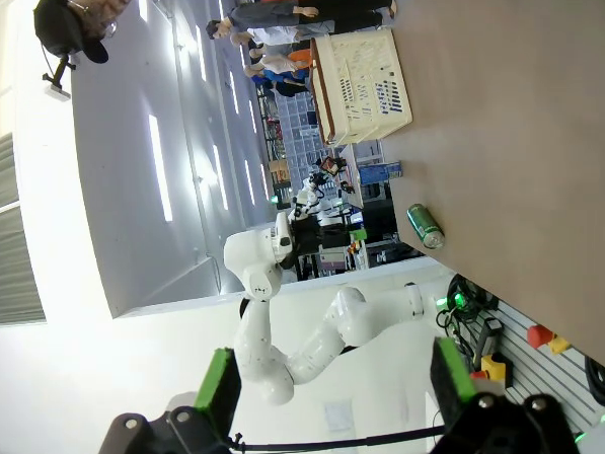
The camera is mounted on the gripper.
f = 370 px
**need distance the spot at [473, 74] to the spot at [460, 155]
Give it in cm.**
15.6 cm

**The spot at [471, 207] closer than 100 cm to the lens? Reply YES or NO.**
YES

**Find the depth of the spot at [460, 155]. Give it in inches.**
23.0 in

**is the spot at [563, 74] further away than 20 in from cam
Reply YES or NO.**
NO

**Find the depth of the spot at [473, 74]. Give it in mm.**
466 mm

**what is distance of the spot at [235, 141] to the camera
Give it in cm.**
553.9 cm

